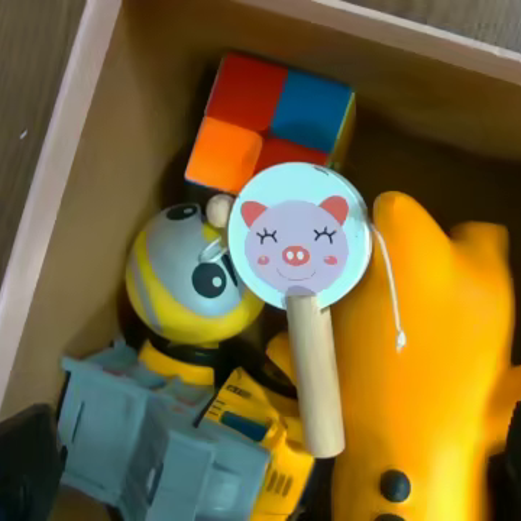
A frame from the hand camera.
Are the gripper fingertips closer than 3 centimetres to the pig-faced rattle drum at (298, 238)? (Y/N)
N

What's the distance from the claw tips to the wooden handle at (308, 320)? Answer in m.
Approximately 0.066 metres.

